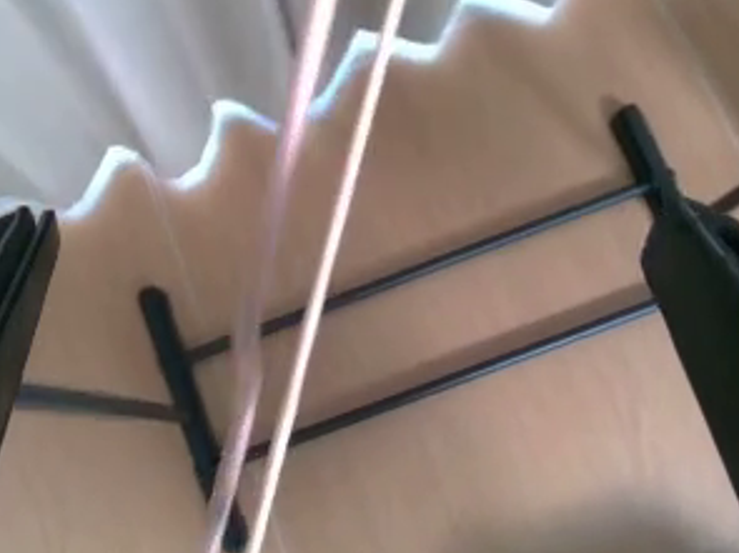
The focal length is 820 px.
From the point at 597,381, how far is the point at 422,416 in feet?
0.831

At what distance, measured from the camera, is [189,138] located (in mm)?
1174

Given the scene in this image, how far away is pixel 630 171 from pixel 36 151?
86.5 cm

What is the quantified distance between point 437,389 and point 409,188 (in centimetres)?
30.6

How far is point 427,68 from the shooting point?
4.277ft

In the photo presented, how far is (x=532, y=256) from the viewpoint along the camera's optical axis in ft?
4.065

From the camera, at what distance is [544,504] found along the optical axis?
1.172 meters

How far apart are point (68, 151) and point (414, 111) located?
0.528 meters

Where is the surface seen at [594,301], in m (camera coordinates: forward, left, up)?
(1.224, -0.323, -0.035)

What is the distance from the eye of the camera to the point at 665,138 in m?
1.271

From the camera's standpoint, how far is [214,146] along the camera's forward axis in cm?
127.8

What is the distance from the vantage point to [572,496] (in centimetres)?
117.3

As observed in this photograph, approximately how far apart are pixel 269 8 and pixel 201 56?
196 millimetres

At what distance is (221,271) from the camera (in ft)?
4.065

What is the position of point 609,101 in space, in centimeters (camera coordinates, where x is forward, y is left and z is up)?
(128.5, -36.4, 26.9)

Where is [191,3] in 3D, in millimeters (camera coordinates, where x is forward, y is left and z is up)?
(916, 204, 313)

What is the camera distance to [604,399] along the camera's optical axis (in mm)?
1199

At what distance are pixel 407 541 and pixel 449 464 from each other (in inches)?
4.87
